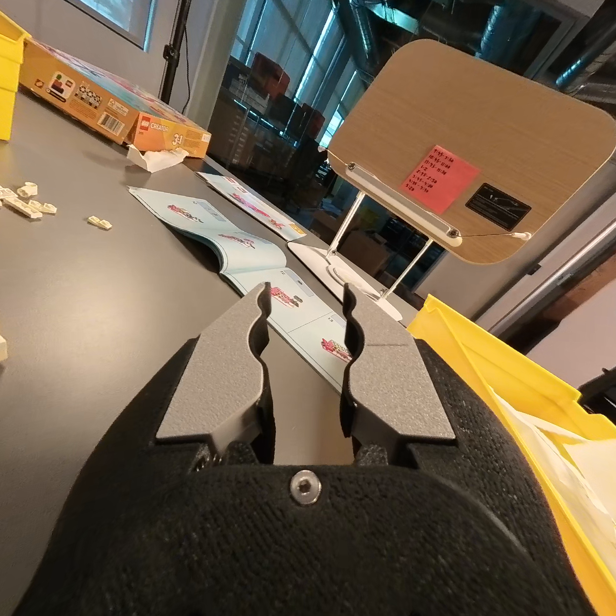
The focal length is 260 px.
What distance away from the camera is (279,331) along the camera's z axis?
0.263 metres

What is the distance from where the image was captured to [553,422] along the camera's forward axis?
291 millimetres

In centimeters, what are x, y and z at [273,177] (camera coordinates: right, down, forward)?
(-58.5, -223.3, 442.5)

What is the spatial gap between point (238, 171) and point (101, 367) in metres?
4.309

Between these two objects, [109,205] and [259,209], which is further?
[259,209]

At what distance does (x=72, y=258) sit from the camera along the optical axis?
20.0 cm

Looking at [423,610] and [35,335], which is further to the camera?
[35,335]

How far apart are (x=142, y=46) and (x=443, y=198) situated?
3.748 metres

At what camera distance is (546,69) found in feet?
8.109

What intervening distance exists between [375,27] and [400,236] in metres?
3.206

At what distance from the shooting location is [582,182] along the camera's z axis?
0.329 metres

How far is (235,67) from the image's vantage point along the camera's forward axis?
10.150 ft

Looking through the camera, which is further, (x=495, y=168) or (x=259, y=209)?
(x=259, y=209)

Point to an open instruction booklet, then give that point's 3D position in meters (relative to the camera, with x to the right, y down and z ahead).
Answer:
(253, 256), at (-0.069, -0.065, 0.327)

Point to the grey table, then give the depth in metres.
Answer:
[83,316], 0.168 metres

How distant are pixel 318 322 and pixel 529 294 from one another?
4172 mm

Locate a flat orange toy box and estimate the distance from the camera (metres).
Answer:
[110, 110], 0.396 metres

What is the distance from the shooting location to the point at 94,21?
2193mm

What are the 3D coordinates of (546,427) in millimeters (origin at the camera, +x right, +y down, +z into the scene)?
(217, 108, 235)

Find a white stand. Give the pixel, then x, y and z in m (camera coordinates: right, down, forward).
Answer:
(466, 150), at (0.232, -0.230, 0.377)

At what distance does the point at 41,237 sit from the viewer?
19.9 centimetres
